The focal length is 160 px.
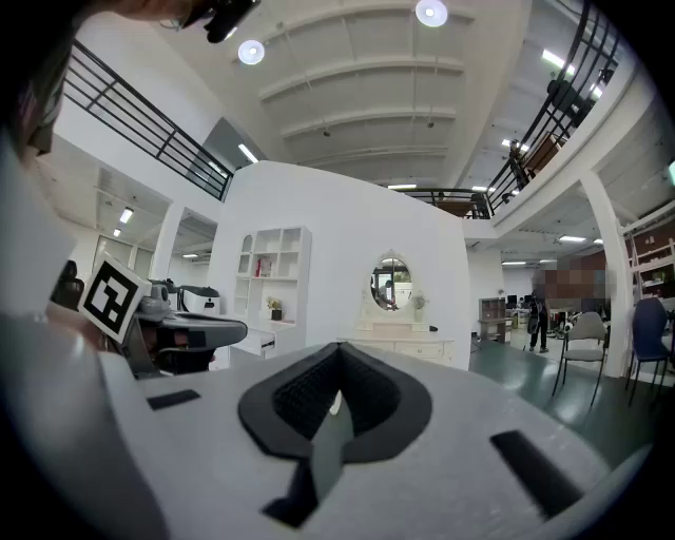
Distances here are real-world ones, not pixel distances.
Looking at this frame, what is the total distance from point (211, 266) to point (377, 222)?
2.83 metres

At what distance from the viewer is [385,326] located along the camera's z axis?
1.50m

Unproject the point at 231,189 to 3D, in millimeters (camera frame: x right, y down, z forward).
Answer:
(-2257, -1574, 2720)

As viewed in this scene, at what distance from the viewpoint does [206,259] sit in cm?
408.2

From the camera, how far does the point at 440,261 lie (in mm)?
1596

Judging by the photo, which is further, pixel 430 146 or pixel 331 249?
pixel 430 146

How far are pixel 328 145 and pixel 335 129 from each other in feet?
2.25

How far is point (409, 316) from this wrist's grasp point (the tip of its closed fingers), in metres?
1.67

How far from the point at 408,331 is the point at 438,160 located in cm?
627.0

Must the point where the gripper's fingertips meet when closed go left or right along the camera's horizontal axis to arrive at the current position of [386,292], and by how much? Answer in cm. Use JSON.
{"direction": "right", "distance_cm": 50.8}

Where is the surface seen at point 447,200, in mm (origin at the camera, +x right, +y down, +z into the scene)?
(2740, -1646, 3439)

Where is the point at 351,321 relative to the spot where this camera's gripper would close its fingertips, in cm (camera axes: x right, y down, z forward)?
(13.0, 55.9, 156.5)

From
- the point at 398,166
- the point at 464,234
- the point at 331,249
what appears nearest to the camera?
the point at 331,249

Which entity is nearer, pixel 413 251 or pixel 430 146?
pixel 413 251

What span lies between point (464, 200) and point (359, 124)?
12.637 feet

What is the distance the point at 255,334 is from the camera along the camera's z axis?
1.18m

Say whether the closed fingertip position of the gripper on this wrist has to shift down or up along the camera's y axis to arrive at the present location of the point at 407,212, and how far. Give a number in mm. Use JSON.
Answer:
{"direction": "up", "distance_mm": 699}

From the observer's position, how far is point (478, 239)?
9.521ft

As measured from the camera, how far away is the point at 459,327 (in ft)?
4.58

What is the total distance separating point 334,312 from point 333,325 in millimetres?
144

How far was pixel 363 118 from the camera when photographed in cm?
368.7

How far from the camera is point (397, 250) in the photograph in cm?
172.1

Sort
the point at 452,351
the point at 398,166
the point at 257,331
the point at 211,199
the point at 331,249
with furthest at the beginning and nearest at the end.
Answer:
the point at 398,166 > the point at 211,199 > the point at 331,249 > the point at 257,331 > the point at 452,351

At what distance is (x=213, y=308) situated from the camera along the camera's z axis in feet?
6.06

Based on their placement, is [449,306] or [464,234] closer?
[449,306]

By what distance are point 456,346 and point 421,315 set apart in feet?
1.86

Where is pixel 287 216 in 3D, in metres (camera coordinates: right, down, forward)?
(-0.771, -0.706, 2.185)
